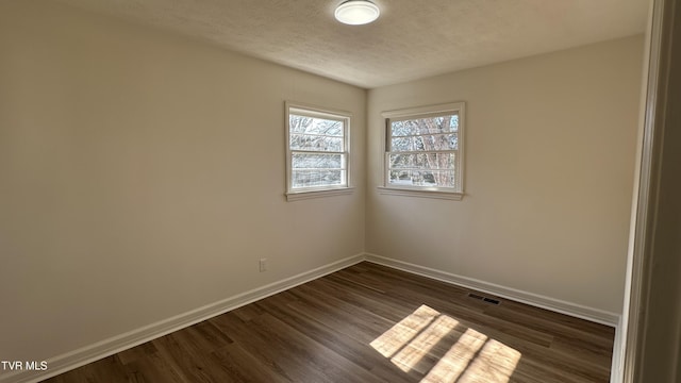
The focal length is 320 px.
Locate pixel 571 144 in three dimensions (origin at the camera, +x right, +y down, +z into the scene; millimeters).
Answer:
(2118, -433, 2941)

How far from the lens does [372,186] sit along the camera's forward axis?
179 inches

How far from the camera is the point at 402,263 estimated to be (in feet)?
14.0

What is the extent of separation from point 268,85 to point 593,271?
357 centimetres

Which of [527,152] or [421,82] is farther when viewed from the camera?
[421,82]

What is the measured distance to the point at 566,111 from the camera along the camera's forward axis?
294 cm

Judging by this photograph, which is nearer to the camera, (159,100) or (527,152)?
(159,100)

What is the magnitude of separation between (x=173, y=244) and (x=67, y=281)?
0.72 m

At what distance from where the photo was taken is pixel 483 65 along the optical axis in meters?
3.38

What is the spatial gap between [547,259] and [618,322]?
71 cm

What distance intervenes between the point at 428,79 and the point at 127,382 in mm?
3974

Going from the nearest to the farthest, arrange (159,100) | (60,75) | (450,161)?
(60,75) < (159,100) < (450,161)

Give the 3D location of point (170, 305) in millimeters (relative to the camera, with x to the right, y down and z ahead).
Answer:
(-1466, 988, 2777)

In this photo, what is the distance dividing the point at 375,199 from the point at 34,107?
11.6ft

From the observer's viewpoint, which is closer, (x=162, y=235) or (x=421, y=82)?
(x=162, y=235)

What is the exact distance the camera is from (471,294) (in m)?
3.50

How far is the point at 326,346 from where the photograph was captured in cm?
254

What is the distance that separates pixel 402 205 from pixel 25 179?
11.7 ft

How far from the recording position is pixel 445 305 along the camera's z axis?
3.23 m

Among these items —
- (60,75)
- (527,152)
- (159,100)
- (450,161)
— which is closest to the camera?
(60,75)

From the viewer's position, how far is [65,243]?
7.34 ft

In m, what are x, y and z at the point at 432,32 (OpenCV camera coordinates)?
(0.73, -1.26, 2.54)

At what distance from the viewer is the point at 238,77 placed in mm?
3090
